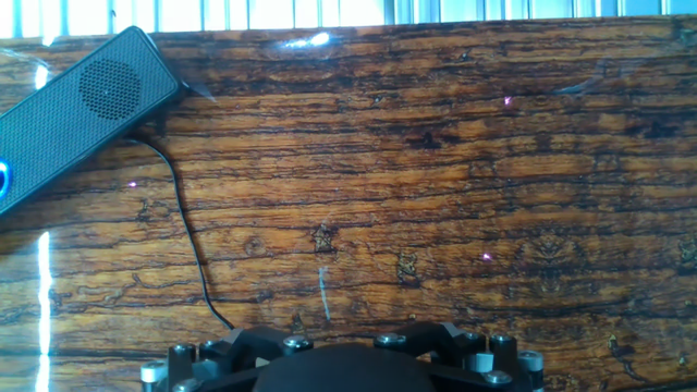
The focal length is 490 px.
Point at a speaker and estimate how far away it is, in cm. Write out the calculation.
Position in the image: (100, 98)
Endpoints: (47, 84), (94, 152)
Span in pixels = sqrt((94 - 47)**2 + (152 - 84)**2) = 83 px
Actual span ~ 5.9 cm
Distance = focal length * actual span / span in pixels = 490 * 5.9 / 83 = 34.8 cm
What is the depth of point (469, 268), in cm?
42.6
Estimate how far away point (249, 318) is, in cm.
42.3
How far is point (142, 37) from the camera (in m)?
0.363
